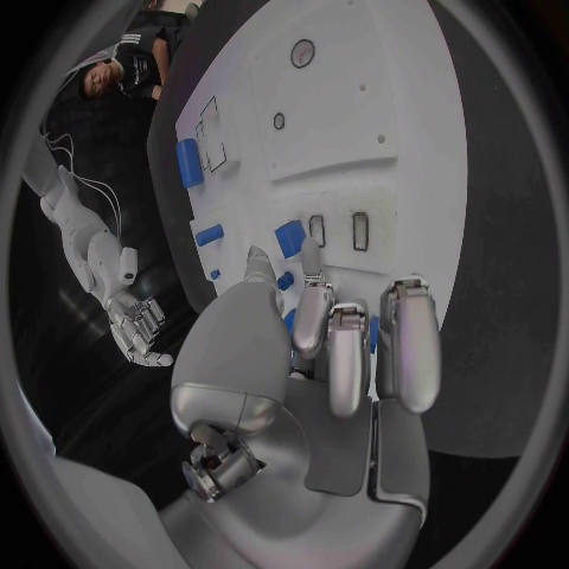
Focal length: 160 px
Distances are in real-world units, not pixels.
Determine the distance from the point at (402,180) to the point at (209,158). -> 8.1 inches
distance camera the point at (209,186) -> 8.4 inches
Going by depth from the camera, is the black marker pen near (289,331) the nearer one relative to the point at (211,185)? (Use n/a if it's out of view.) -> n/a
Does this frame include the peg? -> yes
